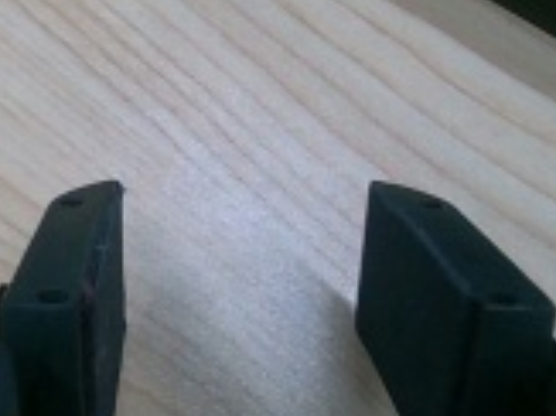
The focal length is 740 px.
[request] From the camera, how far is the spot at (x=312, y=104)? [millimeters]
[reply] 134mm
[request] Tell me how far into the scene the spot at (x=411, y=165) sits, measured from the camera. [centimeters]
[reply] 12.9cm
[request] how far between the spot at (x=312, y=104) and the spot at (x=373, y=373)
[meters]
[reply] 0.050m
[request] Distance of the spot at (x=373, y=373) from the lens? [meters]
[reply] 0.108m
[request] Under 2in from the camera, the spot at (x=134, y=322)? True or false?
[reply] false
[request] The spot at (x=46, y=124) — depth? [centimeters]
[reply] 12.7cm
